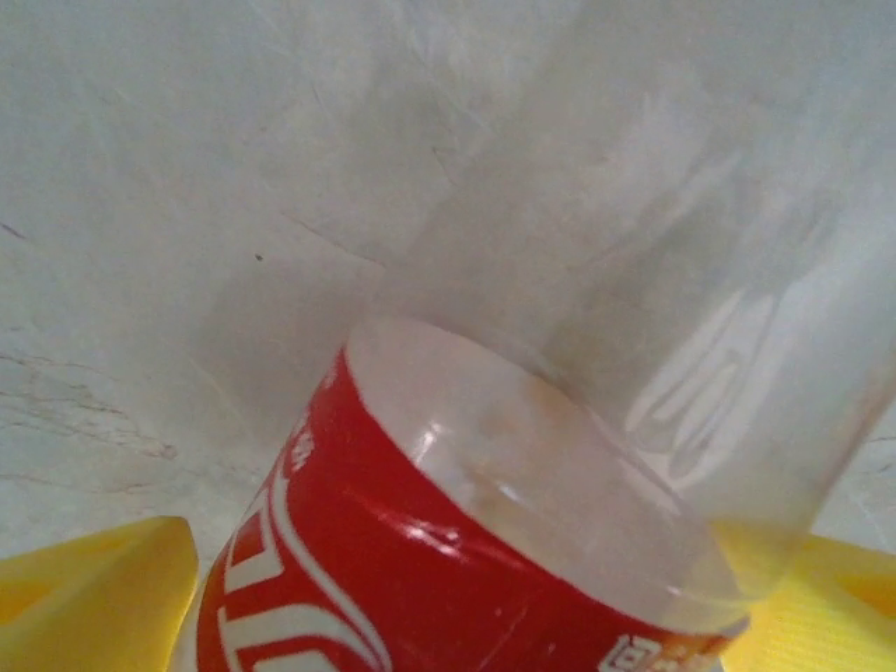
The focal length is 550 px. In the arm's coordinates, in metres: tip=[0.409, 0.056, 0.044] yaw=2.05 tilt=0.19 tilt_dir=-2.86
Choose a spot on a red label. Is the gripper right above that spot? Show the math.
Red label: at (353, 567)
Spot straight below the gripper: (439, 476)
Offset right in the picture ≈ -0.010 m
Offset up in the picture ≈ 0.021 m, ignoring height (the point only appears below the landing spot because of the viewpoint)
Picture right, in the arm's axes = (cos(yaw), sin(yaw)) = (cos(2.05), sin(2.05)) = (-0.461, 0.887)
Picture up, in the arm's axes = (-sin(yaw), cos(yaw)) = (-0.887, -0.461)
Move = offset right · picture right + offset up · picture up = -0.010 · (-0.461, 0.887) + 0.021 · (-0.887, -0.461) = (-0.014, -0.019) m
Target = tip + move = (0.409, 0.056) + (-0.014, -0.019) = (0.395, 0.037) m
Length of the move = √((-0.014)² + (-0.019)²) = 0.024 m
Lined up (within 0.02 m)? 0.024 ≥ 0.02, so no
